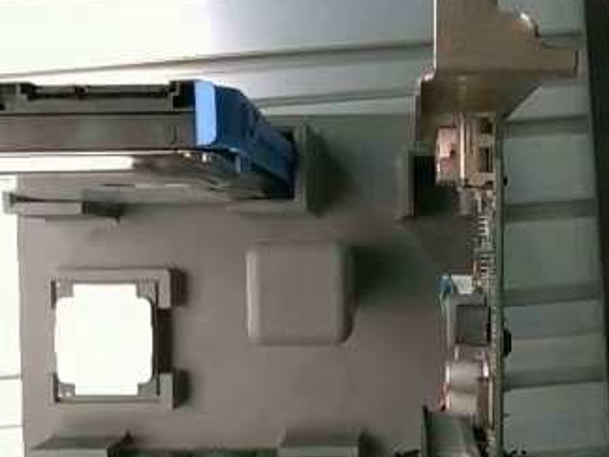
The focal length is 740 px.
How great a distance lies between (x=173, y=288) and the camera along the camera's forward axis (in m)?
0.35

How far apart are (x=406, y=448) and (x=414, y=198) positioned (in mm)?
119

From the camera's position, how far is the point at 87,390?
34.7 cm

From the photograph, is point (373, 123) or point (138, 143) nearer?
point (138, 143)

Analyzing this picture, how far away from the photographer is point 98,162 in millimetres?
211

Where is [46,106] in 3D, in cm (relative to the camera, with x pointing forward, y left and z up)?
(21.0, 6.7, 3.2)

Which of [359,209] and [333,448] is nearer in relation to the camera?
[333,448]

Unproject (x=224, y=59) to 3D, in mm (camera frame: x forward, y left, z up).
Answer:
(365, 36, 80)

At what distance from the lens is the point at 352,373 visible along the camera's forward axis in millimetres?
345

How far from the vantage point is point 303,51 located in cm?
35.9

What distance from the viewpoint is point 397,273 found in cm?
34.4

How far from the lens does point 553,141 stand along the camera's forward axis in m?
0.34

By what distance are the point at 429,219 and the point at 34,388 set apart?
20.1 cm

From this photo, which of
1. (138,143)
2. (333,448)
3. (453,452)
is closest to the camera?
(453,452)

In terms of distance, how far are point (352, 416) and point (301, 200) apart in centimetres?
10.7

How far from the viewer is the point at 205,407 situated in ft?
1.16

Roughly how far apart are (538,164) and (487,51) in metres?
0.23

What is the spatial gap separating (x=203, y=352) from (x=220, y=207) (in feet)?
0.22

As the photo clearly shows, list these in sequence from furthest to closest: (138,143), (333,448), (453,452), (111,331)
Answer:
(111,331), (333,448), (138,143), (453,452)

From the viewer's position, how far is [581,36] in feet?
1.11

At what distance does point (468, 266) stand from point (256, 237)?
10.0cm

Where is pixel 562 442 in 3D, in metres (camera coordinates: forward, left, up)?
(0.337, -0.124, -0.103)

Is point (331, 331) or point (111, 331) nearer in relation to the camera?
point (331, 331)
